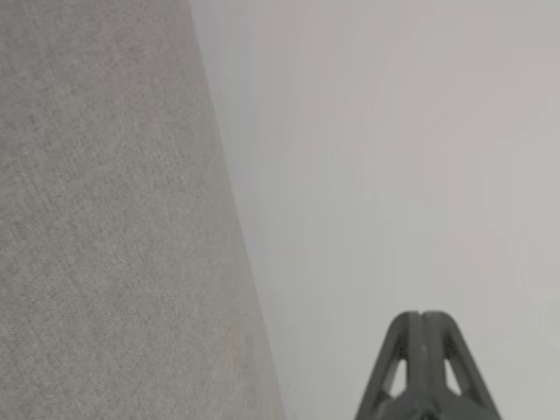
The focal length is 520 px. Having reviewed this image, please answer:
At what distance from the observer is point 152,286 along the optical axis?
26.0 cm

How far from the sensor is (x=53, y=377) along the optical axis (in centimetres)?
20.5

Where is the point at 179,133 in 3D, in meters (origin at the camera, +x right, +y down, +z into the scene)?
(-0.050, -0.041, 0.306)

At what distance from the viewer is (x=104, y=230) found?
23.8cm

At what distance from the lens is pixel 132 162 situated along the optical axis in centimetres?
26.0

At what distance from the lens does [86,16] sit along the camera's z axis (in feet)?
0.814

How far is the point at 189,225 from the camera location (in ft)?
0.976

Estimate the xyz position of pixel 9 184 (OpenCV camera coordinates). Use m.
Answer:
(-0.086, -0.008, 0.200)

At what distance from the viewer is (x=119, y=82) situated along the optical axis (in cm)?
26.2

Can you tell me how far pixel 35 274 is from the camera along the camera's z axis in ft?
0.673

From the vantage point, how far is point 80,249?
22.4cm

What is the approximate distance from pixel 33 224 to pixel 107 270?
1.49 inches

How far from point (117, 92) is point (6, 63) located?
2.24 inches

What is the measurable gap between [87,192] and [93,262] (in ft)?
0.091

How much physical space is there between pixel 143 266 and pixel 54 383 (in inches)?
2.59

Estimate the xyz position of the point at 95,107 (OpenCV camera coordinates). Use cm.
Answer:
(-7.2, -4.1, 24.4)
